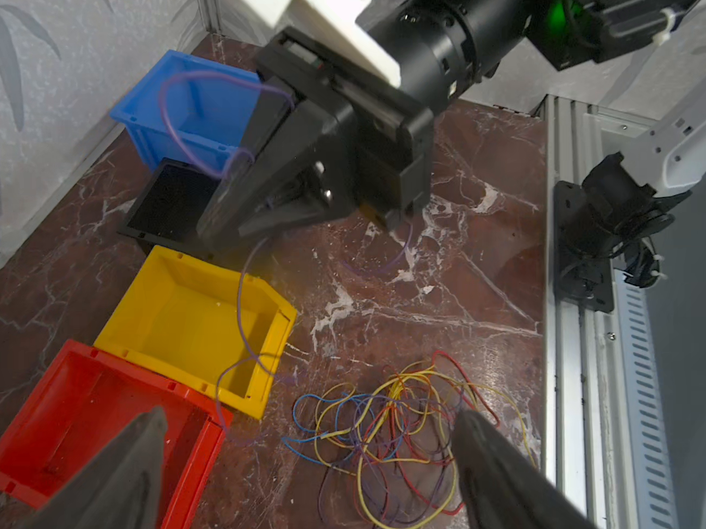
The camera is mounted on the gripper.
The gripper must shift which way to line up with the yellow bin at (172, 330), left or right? left
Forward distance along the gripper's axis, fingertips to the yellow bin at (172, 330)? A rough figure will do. 29 cm
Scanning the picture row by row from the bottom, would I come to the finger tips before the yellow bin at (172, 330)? yes
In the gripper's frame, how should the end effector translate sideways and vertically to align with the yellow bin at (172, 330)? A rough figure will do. left 17 cm and down 23 cm
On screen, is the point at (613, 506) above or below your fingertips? below
